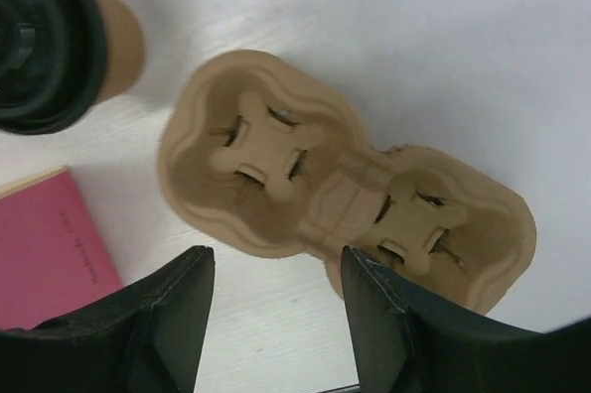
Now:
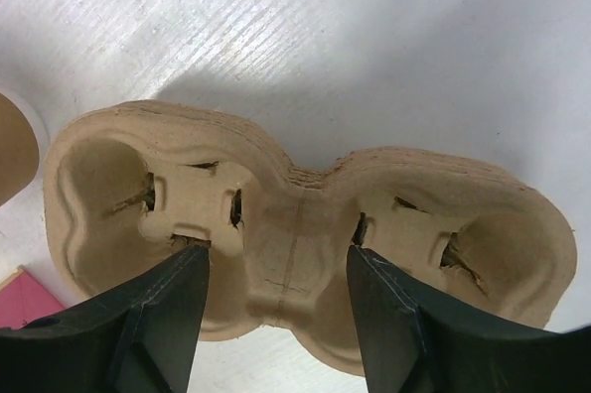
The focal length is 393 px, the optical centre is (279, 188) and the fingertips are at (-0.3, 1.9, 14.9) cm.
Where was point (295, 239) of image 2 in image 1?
[359, 189]
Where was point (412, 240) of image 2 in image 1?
[416, 227]
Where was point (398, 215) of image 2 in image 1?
[413, 204]
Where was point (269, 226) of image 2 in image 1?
[342, 175]
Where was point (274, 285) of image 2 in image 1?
[329, 221]
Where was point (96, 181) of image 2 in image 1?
[216, 104]
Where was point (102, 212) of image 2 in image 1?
[209, 130]
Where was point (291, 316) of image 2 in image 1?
[327, 251]
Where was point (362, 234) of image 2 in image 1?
[385, 210]
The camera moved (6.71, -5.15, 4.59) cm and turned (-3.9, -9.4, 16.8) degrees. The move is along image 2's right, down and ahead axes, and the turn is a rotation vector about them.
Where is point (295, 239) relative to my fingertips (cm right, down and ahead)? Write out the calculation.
Same point in image 1: (359, 189)
Lens distortion: small
Without the rotation = (359, 189) rotated by (3.9, 9.4, -16.8) degrees = (421, 128)
Shift in x = 421 - 295 = 126 px
Pixels from centre = 421 - 279 = 142 px
Depth = (focal length * move right - pixels from centre * move ahead) / shift = (393 * 6.71 - 142 * 4.59) / 126 = (2637.03 - 651.78) / 126 = 1985.25 / 126 = 15.8 cm
Right of the camera = (x - centre x) * depth / focal length = (295 - 279) * 15.8 / 393 = 0.6 cm
Down from the camera = (y - centre y) * depth / focal length = (239 - 188) * 15.8 / 393 = 2.1 cm
From the fingertips = (right, down, depth) - fingertips = (0.6, 2.1, 15.8) - (-0.3, 1.9, 14.9) = (0.9, 0.2, 0.9) cm
Is that point where the fingertips would close? yes
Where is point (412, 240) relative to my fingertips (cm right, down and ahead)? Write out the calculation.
Same point in image 1: (416, 227)
Lens distortion: small
Without the rotation = (416, 227) rotated by (3.9, 9.4, -16.8) degrees = (494, 148)
Shift in y = 148 - 240 = -92 px
Pixels from centre = 148 - 188 = -40 px
Depth = (focal length * move down - pixels from centre * move ahead) / shift = (393 * (-5.15) - (-40) * 4.59) / (-92) = (-2023.95 - (-183.6)) / (-92) = -1840.35 / (-92) = 20.0 cm
Right of the camera = (x - centre x) * depth / focal length = (412 - 279) * 20.0 / 393 = 6.8 cm
Down from the camera = (y - centre y) * depth / focal length = (240 - 188) * 20.0 / 393 = 2.6 cm
From the fingertips = (right, down, depth) - fingertips = (6.8, 2.6, 20.0) - (-0.3, 1.9, 14.9) = (7.1, 0.7, 5.1) cm
Is that point where the fingertips would close? no
